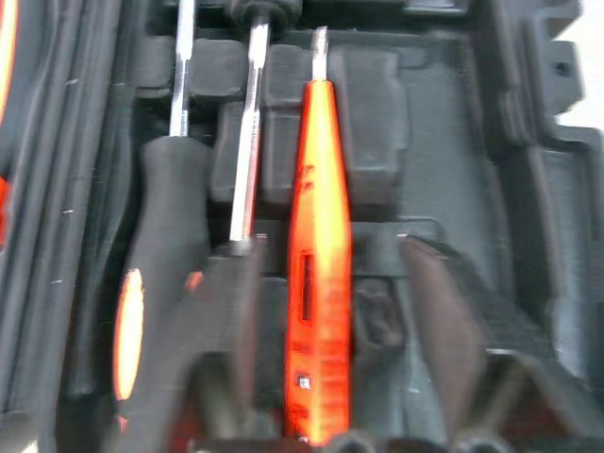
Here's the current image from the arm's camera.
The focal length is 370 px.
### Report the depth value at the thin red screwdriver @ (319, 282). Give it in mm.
Roughly 95 mm

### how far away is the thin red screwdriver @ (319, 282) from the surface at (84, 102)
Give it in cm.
Roughly 8.3 cm

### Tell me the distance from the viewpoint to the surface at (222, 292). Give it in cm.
Roughly 8.0 cm

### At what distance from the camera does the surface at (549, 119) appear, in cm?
Roughly 10.3 cm

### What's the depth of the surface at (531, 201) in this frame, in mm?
Roughly 107 mm

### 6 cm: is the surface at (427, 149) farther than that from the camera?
Yes

